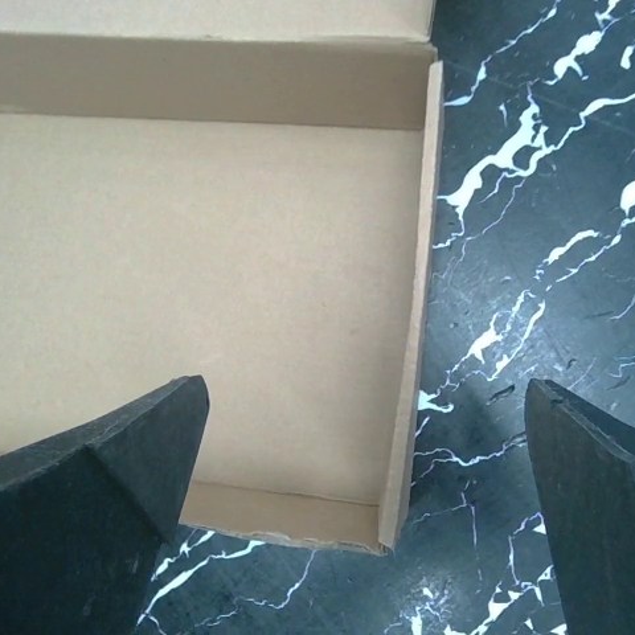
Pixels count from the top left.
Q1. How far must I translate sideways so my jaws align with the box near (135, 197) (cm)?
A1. left by 12.0

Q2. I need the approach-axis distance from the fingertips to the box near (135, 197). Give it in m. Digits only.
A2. 0.154

